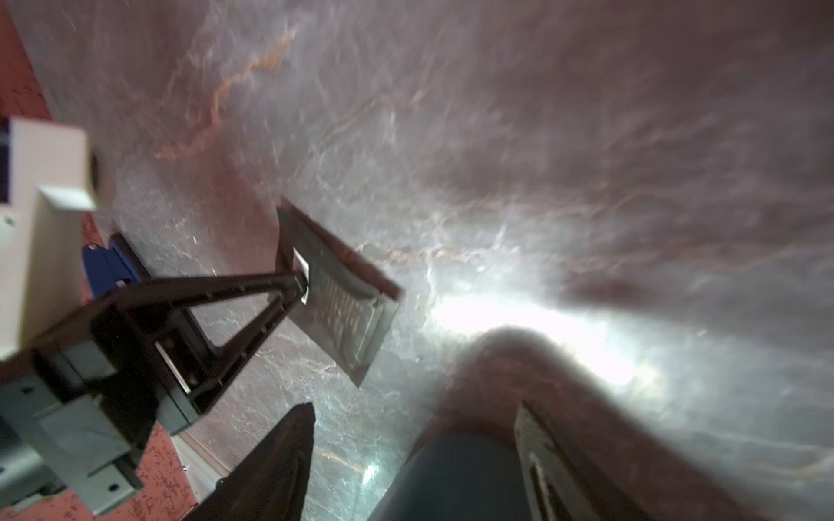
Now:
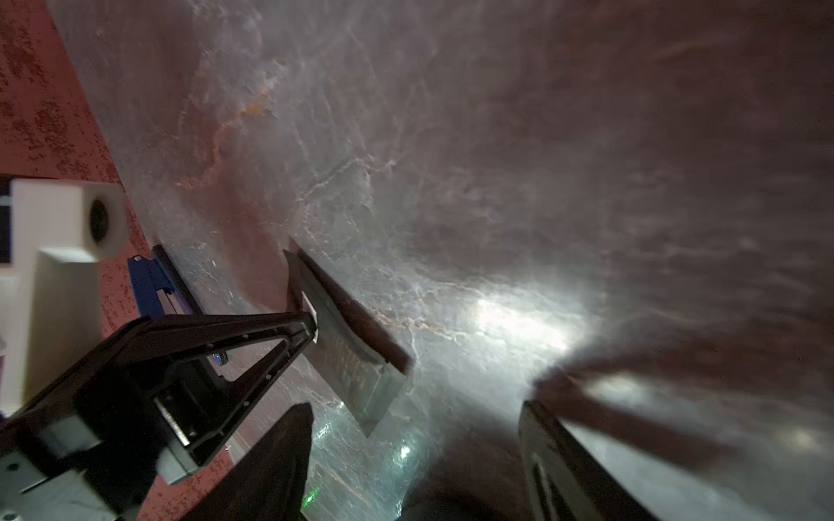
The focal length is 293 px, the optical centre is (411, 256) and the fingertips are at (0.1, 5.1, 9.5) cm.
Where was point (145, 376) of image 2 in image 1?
[147, 321]
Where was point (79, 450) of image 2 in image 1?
[94, 376]
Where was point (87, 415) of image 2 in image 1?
[103, 341]
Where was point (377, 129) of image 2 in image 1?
[406, 65]
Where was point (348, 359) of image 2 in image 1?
[341, 303]
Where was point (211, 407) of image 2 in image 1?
[207, 362]
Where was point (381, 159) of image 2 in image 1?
[408, 94]
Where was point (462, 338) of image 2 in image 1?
[479, 256]
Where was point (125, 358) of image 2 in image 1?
[126, 303]
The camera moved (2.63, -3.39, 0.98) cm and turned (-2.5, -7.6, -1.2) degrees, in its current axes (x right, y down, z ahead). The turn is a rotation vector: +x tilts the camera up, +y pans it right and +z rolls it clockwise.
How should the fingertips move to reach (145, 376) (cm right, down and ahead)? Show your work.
Same point in image 1: (147, 321)
Lens distortion: small
With the camera's turn undone = (147, 321) rotated by (2.5, 7.6, 1.2) degrees = (211, 297)
Shift in y = 297 − 376 = -79 px
Pixels from centre = 297 − 256 = 41 px
Depth = (focal length × move down − pixels from centre × move ahead) / shift = (293 × (-3.39) − 41 × 0.98) / (-79) = (-993.27 − 40.18) / (-79) = -1033.45 / (-79) = 13.1 cm
Right of the camera ≈ -11.9 cm
Down from the camera ≈ 5.0 cm
From the fingertips = (right, down, depth) − fingertips = (-11.9, 5.0, 13.1) − (0.1, 5.1, 9.5) = (-12.0, -0.1, 3.6) cm
Is that point where the fingertips would close? no
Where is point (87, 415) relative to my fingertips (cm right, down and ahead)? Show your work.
Same point in image 1: (103, 341)
Lens distortion: small
With the camera's turn undone = (103, 341) rotated by (2.5, 7.6, 1.2) degrees = (176, 313)
Shift in y = 313 − 415 = -102 px
Pixels from centre = 313 − 256 = 57 px
Depth = (focal length × move down − pixels from centre × move ahead) / shift = (293 × (-3.39) − 57 × 0.98) / (-102) = (-993.27 − 55.86) / (-102) = -1049.13 / (-102) = 10.3 cm
Right of the camera ≈ -11.4 cm
Down from the camera ≈ 5.3 cm
From the fingertips = (right, down, depth) − fingertips = (-11.4, 5.3, 10.3) − (0.1, 5.1, 9.5) = (-11.5, 0.2, 0.8) cm
Is that point where the fingertips would close? no
